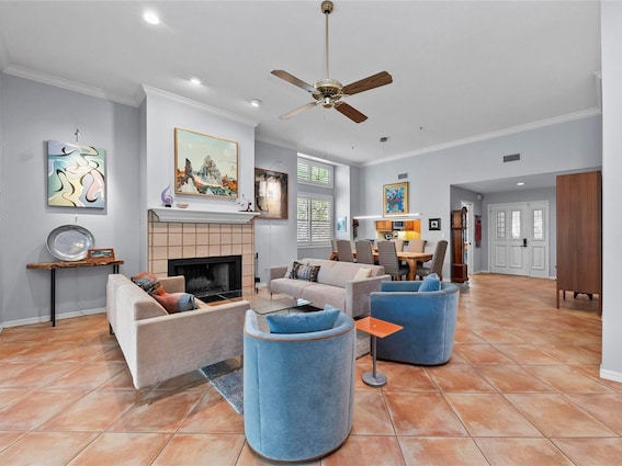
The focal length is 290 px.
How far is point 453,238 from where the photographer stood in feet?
22.3

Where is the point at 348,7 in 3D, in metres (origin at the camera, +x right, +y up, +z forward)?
(0.35, 2.09, 2.72)

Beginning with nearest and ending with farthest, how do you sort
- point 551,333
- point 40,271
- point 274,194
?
point 551,333, point 40,271, point 274,194

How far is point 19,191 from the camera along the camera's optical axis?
3.98 m

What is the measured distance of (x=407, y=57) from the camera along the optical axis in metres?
3.51

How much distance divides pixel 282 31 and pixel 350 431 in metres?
3.60

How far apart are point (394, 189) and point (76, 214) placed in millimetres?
6816

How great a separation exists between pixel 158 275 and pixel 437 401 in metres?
4.10

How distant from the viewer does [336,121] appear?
5.62m

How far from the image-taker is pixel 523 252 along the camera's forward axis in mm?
7783

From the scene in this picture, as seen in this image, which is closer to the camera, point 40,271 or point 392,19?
point 392,19

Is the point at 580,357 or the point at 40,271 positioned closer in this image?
the point at 580,357

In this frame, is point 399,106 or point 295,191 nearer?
point 399,106

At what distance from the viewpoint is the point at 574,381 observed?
89.4 inches

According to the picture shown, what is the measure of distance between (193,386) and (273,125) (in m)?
4.81

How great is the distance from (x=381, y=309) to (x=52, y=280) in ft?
13.7

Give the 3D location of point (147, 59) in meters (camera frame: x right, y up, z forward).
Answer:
(-1.99, 2.12, 3.70)

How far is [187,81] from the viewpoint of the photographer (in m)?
4.21

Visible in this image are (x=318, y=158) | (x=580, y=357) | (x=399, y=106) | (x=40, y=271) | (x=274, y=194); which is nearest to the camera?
(x=580, y=357)

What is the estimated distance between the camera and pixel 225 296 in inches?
169

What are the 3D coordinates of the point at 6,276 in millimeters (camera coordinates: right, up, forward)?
(-3819, -552, 3885)

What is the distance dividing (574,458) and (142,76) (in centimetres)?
556

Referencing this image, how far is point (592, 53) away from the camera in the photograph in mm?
3336
